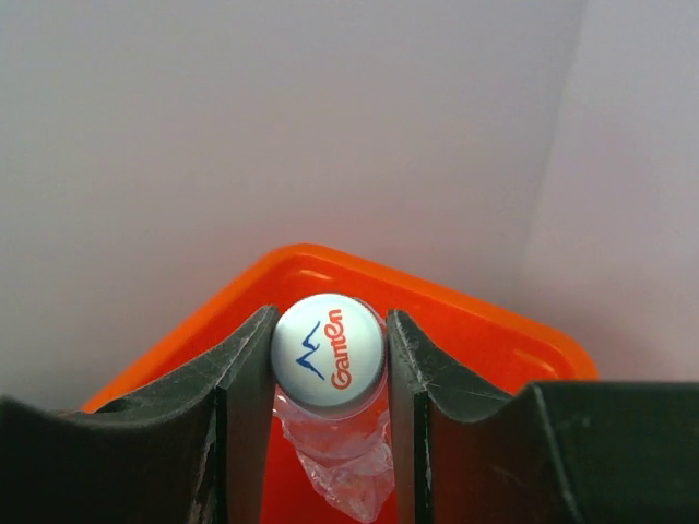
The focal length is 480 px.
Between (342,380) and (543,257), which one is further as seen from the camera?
(543,257)

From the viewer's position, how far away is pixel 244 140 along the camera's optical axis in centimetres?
44.7

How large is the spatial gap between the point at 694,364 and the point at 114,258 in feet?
1.84

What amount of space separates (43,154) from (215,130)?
147mm

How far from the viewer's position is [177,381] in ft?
0.29

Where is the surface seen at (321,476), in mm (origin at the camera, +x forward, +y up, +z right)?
(184, -83, -11)

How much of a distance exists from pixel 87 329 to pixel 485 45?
51.1cm

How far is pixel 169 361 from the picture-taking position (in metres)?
0.36

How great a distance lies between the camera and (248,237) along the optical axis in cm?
50.8

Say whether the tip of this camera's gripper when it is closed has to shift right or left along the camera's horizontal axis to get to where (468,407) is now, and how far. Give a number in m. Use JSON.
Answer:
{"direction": "right", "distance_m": 0.022}

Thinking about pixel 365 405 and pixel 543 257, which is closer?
pixel 365 405

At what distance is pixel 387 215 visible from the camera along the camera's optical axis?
54.4cm

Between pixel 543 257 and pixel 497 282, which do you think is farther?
pixel 497 282

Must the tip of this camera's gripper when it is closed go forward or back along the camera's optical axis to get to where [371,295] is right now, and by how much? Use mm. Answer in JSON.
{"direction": "forward", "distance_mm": 291}

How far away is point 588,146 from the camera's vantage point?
0.49 meters

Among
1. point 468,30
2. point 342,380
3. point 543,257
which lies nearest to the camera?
point 342,380

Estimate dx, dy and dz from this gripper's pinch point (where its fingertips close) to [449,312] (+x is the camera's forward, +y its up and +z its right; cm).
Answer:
(25.7, -2.6, 9.0)

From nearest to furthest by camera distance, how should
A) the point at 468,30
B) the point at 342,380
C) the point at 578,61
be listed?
the point at 342,380 → the point at 468,30 → the point at 578,61

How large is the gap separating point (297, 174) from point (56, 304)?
284 mm

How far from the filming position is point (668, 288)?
43.0 centimetres

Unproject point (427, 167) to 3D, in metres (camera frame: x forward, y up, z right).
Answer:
(0.521, 0.104, 0.086)

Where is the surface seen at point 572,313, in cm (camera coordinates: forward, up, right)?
(57.1, -6.3, 27.1)

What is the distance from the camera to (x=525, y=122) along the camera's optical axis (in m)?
0.52

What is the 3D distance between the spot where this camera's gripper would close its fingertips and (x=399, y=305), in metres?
0.29

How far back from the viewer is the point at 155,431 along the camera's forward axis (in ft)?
0.18

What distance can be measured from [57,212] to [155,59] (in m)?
0.17

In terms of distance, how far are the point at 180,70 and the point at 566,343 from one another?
0.38 meters
